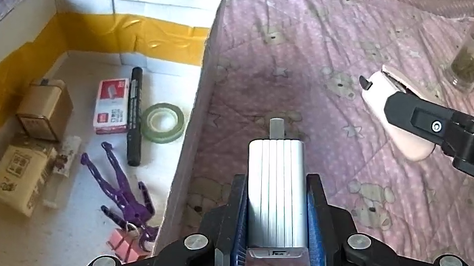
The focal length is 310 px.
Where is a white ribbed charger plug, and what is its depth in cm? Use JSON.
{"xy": [276, 189], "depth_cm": 10.6}
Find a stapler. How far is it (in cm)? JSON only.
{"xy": [397, 117], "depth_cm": 15.6}
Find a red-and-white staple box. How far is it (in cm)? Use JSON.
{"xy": [112, 98], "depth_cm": 30.2}
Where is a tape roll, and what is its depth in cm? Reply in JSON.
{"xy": [163, 121], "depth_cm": 30.9}
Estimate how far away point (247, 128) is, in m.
0.338
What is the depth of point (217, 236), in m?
0.084
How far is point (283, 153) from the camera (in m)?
0.115
